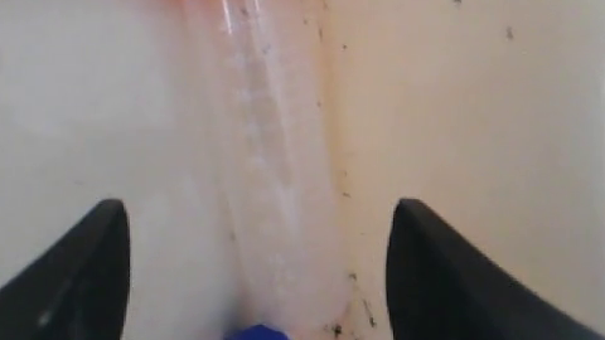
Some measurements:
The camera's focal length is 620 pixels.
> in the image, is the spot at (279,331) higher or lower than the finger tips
lower
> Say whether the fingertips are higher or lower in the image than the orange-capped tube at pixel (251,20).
lower
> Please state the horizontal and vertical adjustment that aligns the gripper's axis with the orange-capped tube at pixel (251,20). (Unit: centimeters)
left: 0.2; up: 3.1
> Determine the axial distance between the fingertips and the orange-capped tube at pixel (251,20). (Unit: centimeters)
5.1
